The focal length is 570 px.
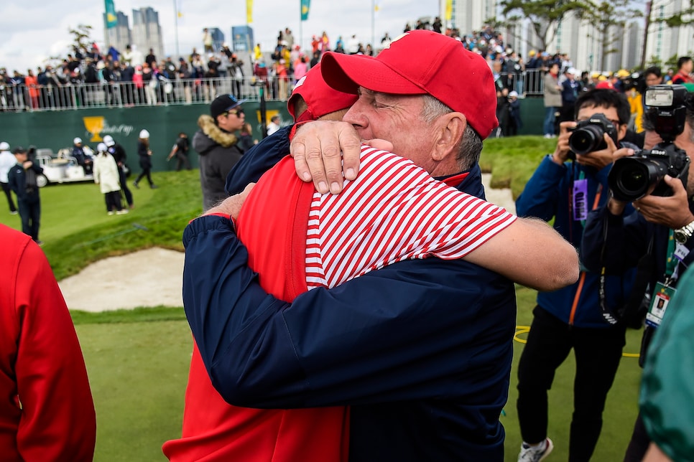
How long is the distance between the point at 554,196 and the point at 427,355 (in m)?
2.55

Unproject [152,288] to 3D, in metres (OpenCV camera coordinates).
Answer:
(-2.79, 0.82, 8.12)

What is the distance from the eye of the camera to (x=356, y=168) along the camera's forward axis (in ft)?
3.99

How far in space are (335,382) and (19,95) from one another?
78.3 ft

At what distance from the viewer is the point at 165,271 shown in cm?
880

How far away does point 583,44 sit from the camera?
240ft

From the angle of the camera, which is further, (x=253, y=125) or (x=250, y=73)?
(x=250, y=73)

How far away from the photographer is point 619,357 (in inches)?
126

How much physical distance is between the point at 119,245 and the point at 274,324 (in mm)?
9140

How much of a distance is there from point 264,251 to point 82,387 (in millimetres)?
967

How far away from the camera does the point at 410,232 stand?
1179mm

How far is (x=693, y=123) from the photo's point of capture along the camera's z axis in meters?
2.58

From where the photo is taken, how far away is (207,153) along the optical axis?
6.09 meters

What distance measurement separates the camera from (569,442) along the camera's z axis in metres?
3.40

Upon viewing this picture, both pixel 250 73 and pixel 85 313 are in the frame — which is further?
pixel 250 73

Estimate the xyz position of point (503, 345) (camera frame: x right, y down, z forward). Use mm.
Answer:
(371, 272, 1342)

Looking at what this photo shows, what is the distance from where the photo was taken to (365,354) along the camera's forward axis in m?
1.14

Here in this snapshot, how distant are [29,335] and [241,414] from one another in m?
0.76

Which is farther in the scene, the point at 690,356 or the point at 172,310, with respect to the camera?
the point at 172,310

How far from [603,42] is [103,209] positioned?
30.4 meters

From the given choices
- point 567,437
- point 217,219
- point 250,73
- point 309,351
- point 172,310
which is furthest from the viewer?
point 250,73

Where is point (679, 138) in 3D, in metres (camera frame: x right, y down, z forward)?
(1.53, -0.43, 2.60)

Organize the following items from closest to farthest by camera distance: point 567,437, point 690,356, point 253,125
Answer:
point 690,356
point 567,437
point 253,125
